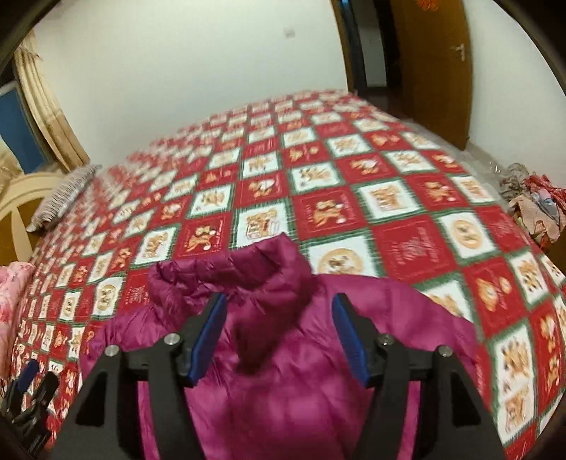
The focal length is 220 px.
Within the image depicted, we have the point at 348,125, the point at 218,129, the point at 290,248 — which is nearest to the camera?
the point at 290,248

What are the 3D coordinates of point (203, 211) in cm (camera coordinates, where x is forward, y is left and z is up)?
(35.8, 12.8, 5.2)

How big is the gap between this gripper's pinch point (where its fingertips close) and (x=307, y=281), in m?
0.062

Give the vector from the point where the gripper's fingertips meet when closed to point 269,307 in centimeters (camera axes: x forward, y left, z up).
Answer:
(2.7, 0.8, -1.2)

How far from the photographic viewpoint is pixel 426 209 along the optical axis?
0.249 metres

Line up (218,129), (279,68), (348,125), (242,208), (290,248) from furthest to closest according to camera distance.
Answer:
(279,68) → (218,129) → (348,125) → (242,208) → (290,248)

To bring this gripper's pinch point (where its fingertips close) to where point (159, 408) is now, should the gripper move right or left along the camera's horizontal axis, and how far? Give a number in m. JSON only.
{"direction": "left", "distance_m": 0.036}

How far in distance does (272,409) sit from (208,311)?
10.6cm

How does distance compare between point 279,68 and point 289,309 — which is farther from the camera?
point 279,68

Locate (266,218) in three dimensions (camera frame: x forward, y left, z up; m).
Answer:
(0.309, 0.015, 0.033)

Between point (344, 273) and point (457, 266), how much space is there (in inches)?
5.53

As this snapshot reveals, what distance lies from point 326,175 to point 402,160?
0.505ft

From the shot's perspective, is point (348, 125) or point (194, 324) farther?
point (348, 125)

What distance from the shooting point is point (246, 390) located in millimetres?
147

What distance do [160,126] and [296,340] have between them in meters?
1.665

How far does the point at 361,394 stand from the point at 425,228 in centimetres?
21.1

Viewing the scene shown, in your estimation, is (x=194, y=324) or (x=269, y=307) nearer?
(x=194, y=324)

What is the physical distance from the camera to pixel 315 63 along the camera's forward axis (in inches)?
43.42

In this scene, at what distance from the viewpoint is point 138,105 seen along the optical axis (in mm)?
1088

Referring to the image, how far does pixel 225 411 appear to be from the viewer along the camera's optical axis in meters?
0.135

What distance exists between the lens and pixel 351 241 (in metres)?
0.249

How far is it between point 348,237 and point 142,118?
65.54 inches

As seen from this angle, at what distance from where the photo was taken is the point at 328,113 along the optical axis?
0.546 m

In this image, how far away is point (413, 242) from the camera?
0.223 metres

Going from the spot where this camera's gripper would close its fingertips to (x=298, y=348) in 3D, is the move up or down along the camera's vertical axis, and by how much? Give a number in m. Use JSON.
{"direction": "down", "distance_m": 0.055}

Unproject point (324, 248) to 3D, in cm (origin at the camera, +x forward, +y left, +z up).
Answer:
(25.3, -5.5, -0.8)

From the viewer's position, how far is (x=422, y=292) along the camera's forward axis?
0.184 m
